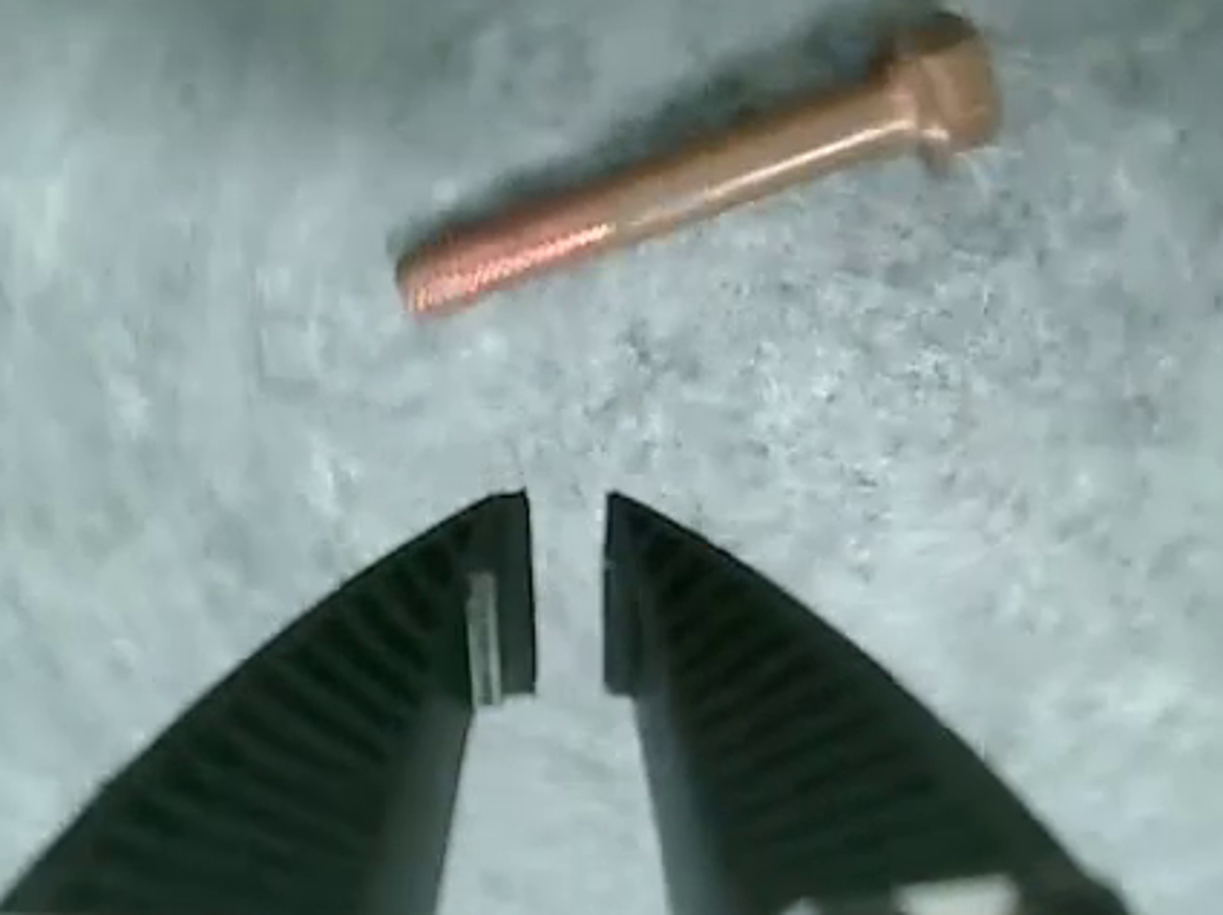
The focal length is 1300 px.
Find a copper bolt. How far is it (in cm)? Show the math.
Position in the image: (925, 99)
Edge pixels: (426, 315), (987, 68)
Span in the image = √((987 − 426)² + (315 − 68)²) = 613 px
True span ≈ 7.8 cm
Depth = focal length × true span / span in the image = 1300 × 7.8 / 613 = 16.5 cm
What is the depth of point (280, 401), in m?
0.175
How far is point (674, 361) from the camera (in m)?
0.176
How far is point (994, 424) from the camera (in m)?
0.183
